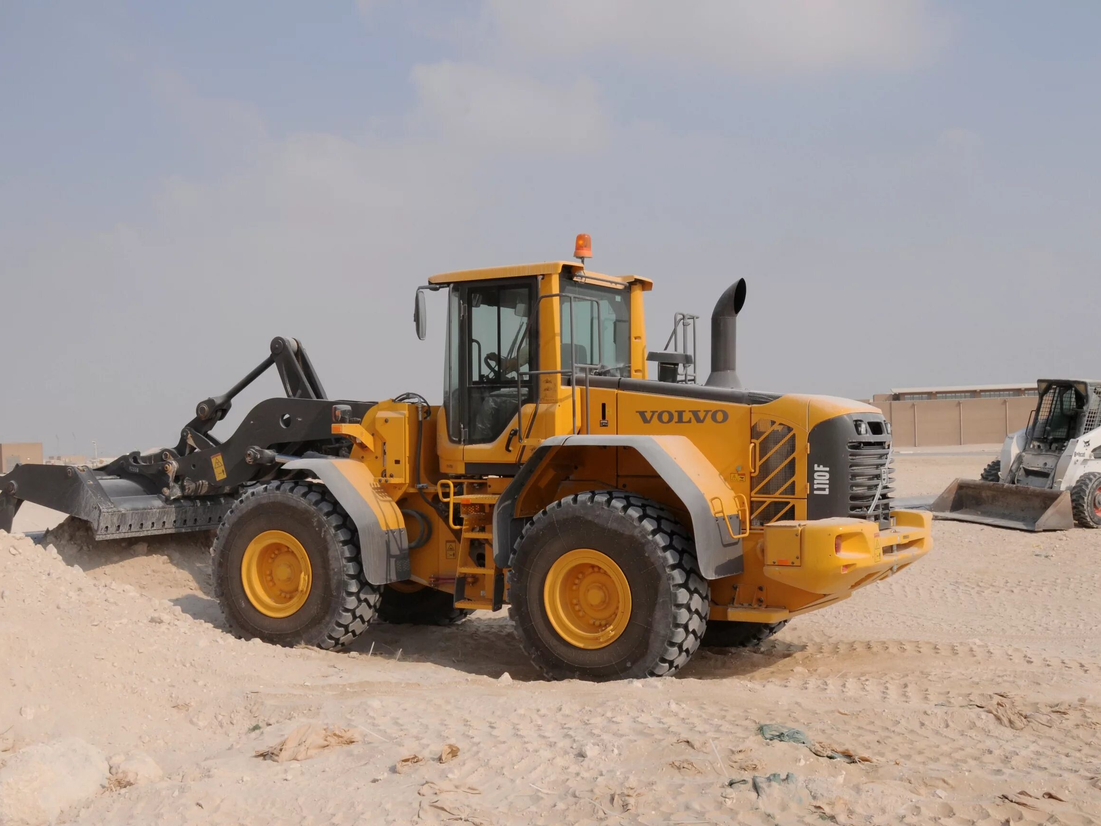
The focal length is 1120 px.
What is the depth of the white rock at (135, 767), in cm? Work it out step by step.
Edge pixels: (108, 780), (162, 771)
Actual size ≈ 26.2 cm
Size in pixels = √((162 - 108)² + (780 - 771)²) = 55 px
Distance = focal length · actual size / size in pixels = 1120 · 26.2 / 55 = 533.5 cm
